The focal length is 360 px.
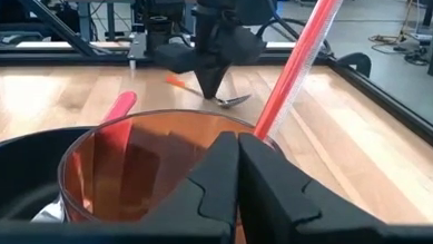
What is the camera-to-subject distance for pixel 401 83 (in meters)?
3.089

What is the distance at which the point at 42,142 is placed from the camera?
14.65 inches

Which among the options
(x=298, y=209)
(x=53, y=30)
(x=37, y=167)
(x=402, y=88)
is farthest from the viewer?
(x=402, y=88)

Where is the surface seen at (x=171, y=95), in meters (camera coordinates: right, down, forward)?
(-0.086, -0.051, 0.673)

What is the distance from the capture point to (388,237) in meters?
0.036

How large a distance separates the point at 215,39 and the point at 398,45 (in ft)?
12.690

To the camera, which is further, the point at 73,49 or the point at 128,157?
the point at 73,49

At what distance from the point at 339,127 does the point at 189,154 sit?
0.431 m

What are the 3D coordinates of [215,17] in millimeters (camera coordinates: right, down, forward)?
(-2, -143, 483)

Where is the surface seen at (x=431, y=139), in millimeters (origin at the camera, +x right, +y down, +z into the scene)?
(310, 25, 536)

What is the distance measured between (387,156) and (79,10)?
6.854 ft

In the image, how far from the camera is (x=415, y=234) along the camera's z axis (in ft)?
0.119

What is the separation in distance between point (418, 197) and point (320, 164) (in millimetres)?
114

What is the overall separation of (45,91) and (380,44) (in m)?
3.933

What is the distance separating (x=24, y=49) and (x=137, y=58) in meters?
0.285

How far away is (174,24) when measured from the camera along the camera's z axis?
0.725 m

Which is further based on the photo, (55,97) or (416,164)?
(55,97)

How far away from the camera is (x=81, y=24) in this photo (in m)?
2.169

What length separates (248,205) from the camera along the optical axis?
9.0 centimetres

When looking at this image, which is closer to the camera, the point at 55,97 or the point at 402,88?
the point at 55,97

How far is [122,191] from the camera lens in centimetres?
19.2

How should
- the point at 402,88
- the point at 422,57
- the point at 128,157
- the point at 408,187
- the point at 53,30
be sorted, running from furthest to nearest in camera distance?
1. the point at 422,57
2. the point at 402,88
3. the point at 53,30
4. the point at 408,187
5. the point at 128,157

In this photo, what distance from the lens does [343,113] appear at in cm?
62.6
